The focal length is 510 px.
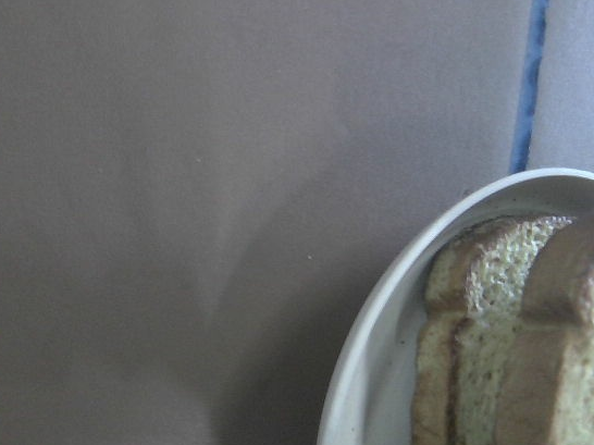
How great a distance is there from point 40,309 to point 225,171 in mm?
71

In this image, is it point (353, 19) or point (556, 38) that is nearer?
point (353, 19)

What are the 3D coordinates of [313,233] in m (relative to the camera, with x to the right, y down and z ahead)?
(0.006, 0.004, 0.185)

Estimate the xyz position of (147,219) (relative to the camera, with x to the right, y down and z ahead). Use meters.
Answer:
(-0.048, -0.001, 0.160)

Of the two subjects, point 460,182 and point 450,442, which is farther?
point 460,182

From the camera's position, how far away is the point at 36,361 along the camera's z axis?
0.149 meters

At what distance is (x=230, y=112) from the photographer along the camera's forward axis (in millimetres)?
170

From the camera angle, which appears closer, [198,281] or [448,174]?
[198,281]

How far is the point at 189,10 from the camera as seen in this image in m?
0.162

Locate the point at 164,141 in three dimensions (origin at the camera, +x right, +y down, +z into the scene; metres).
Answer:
(-0.042, -0.026, 0.161)

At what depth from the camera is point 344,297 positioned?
0.191 meters

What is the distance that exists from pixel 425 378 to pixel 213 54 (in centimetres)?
12.9

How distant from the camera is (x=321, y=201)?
18.5 centimetres

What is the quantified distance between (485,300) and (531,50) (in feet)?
0.408

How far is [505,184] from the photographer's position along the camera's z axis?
183mm

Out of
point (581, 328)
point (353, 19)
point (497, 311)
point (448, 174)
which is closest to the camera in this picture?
point (581, 328)

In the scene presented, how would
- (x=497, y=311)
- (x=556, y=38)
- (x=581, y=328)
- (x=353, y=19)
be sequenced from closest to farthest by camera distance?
(x=581, y=328) < (x=497, y=311) < (x=353, y=19) < (x=556, y=38)

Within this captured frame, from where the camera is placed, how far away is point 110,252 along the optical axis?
0.156 m

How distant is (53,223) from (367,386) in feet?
0.372

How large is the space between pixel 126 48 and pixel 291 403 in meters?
0.133

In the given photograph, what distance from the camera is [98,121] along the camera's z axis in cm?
15.3

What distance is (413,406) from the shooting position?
6.89 inches

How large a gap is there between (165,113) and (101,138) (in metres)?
0.021
